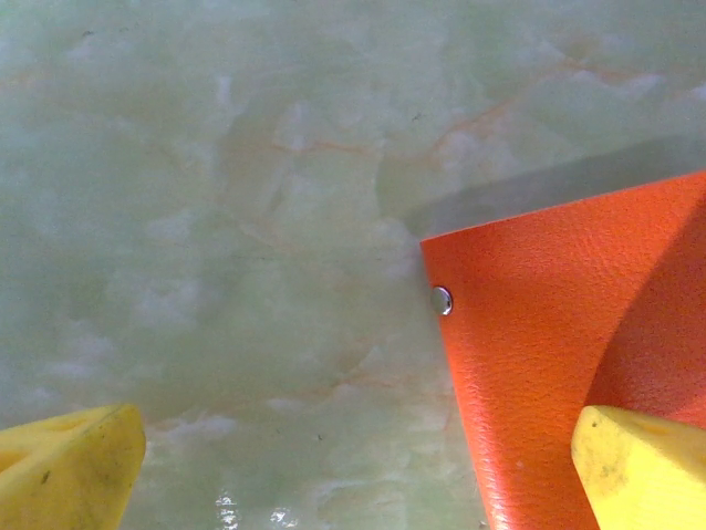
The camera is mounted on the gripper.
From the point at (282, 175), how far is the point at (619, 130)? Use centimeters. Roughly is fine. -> around 8 centimeters
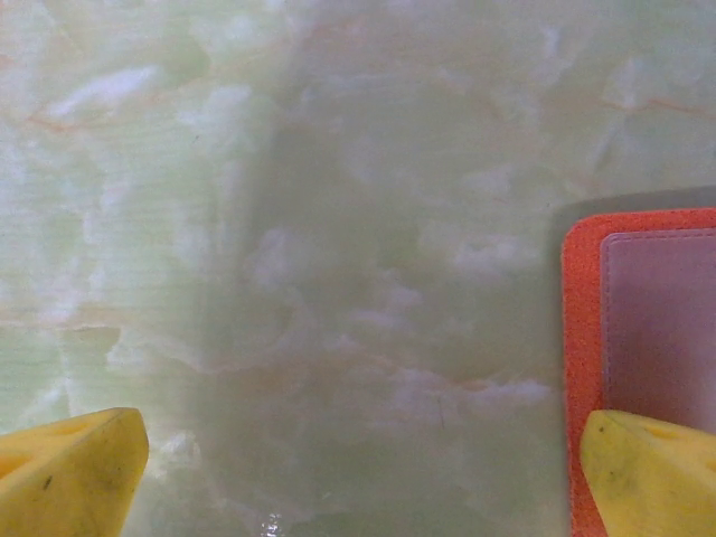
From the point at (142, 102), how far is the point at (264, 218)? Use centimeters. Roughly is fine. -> around 4 centimeters
